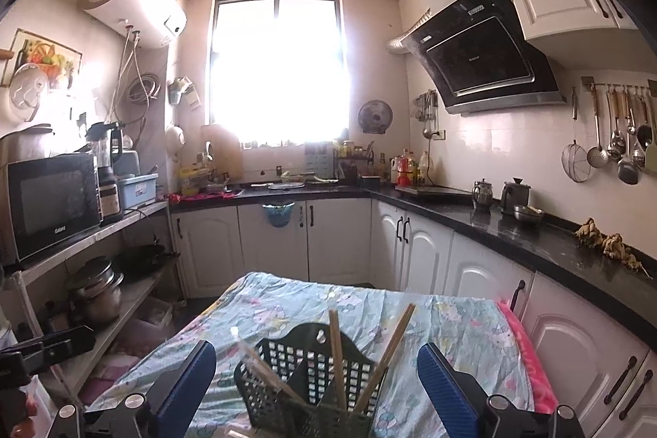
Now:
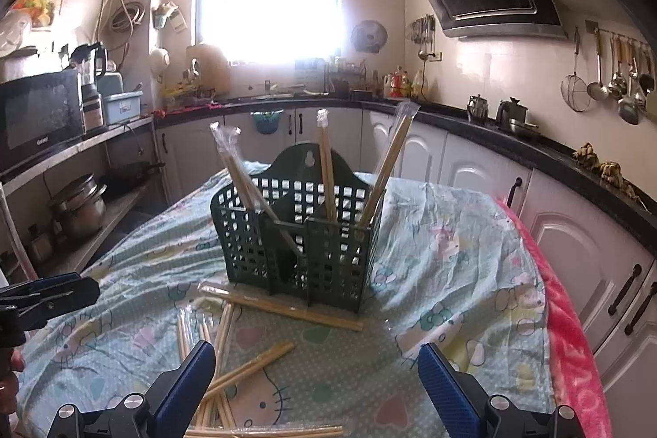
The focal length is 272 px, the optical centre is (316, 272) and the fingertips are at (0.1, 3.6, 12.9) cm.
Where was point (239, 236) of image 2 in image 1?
[257, 392]
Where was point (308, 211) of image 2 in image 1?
[320, 374]
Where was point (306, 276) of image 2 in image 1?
[318, 430]
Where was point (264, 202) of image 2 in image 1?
[280, 379]
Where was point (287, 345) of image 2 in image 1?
out of view
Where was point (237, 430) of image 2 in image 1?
out of view
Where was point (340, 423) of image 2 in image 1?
out of view
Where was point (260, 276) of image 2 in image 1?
[277, 425]
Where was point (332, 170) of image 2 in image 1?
[341, 348]
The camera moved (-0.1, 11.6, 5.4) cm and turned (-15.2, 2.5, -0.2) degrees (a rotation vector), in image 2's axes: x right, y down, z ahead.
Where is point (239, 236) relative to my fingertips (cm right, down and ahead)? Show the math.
Same point in image 1: (257, 392)
Lens distortion: too large to triangulate
Depth ≈ 29.2 cm
Right of the camera ≈ -8.6 cm
Down from the camera ≈ -4.0 cm
From the fingertips = (right, down, depth) − fingertips = (-8.6, -4.0, 29.2) − (0.1, 3.6, 12.9) = (-8.7, -7.6, 16.3) cm
Between the fingers? no
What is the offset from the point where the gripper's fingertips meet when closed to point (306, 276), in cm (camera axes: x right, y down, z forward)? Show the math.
Same point in image 1: (318, 430)
Lens distortion: too large to triangulate
Depth ≈ 29.2 cm
Right of the camera = (x − centre x) × depth / focal length = (306 − 316) × 29.2 / 272 = -1.1 cm
Down from the camera = (y − centre y) × depth / focal length = (276 − 272) × 29.2 / 272 = 0.4 cm
From the fingertips = (right, down, depth) − fingertips = (-1.1, 0.4, 29.2) − (0.1, 3.6, 12.9) = (-1.2, -3.2, 16.3) cm
Between the fingers? no
